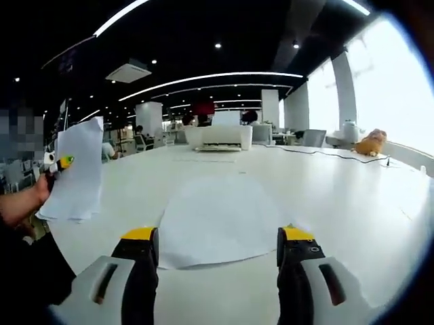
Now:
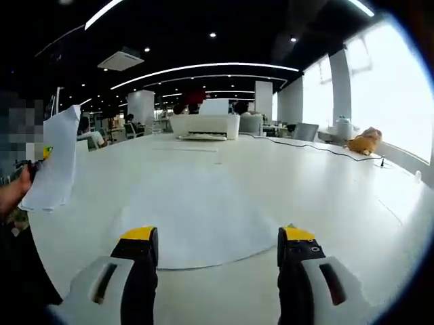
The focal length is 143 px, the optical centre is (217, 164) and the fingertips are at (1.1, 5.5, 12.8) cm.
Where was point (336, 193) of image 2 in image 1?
[345, 194]
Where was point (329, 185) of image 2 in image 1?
[339, 188]
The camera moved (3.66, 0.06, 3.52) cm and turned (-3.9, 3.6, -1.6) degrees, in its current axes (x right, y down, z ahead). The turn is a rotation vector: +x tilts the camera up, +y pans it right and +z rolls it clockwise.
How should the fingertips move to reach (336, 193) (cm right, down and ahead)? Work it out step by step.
Same point in image 1: (345, 194)
Lens distortion: too large to triangulate
Depth by eye ~ 21.5 cm
Right of the camera ~ 24.5 cm
Down from the camera ~ 5.9 cm
Offset = (right, down, depth) - fingertips = (24.5, 5.9, 21.5) - (1.1, 5.5, 12.8) = (23.4, 0.4, 8.7) cm
If I closed now, would that point be between the fingertips? no
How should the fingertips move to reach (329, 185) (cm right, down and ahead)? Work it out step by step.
Same point in image 1: (339, 188)
Lens distortion: too large to triangulate
Depth by eye ~ 24.8 cm
Right of the camera ~ 25.3 cm
Down from the camera ~ 4.8 cm
Offset = (right, down, depth) - fingertips = (25.3, 4.8, 24.8) - (1.1, 5.5, 12.8) = (24.2, -0.7, 12.0) cm
If I closed now, would that point be between the fingertips? no
